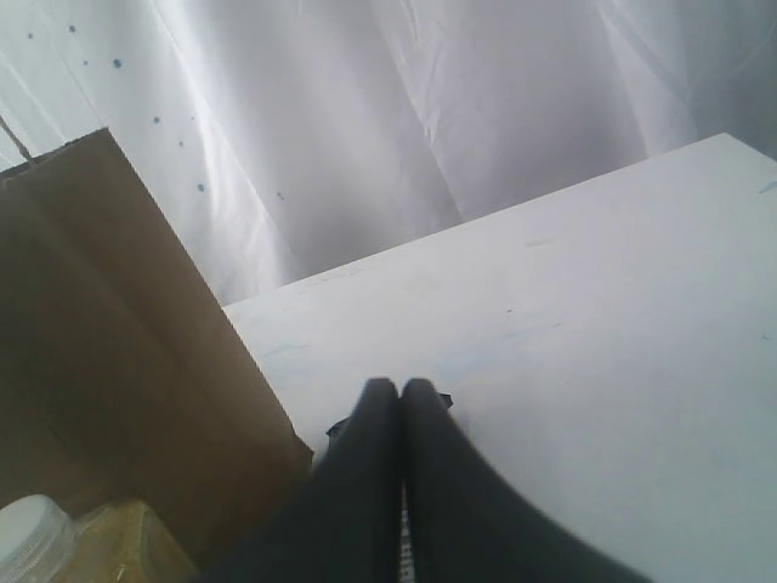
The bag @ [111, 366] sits nine inches from the gripper's fingertips.
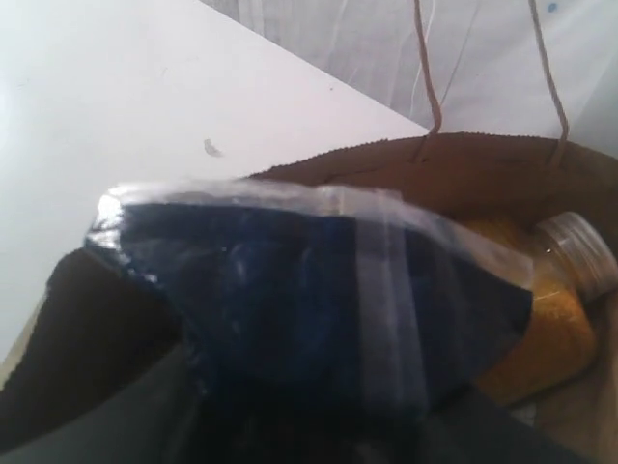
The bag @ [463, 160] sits six inches from the gripper's fingertips.
